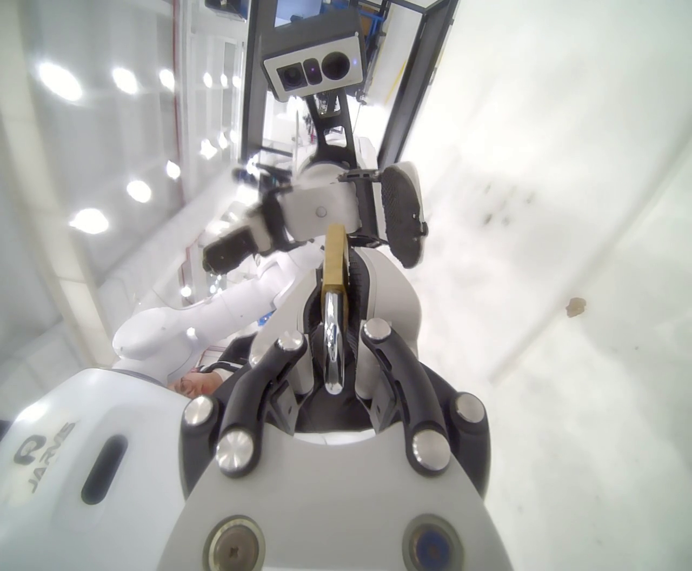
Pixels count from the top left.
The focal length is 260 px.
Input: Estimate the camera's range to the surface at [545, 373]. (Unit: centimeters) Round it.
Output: The camera is 17 centimeters from the surface at [545, 373].
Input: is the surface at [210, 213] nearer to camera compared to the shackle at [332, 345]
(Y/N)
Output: N.
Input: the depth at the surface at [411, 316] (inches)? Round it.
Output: 4 inches from the camera.
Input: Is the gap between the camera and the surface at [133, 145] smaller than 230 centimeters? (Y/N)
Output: N.
